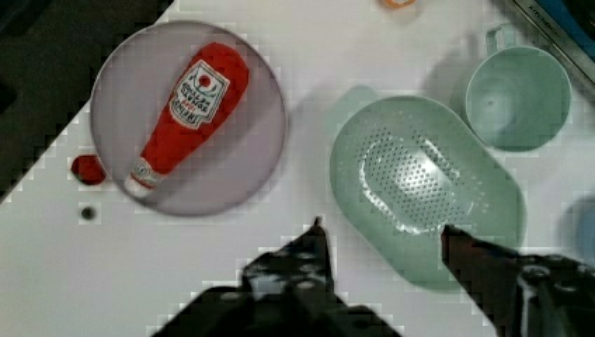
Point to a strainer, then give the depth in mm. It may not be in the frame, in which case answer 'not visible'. (427, 186), 555 millimetres
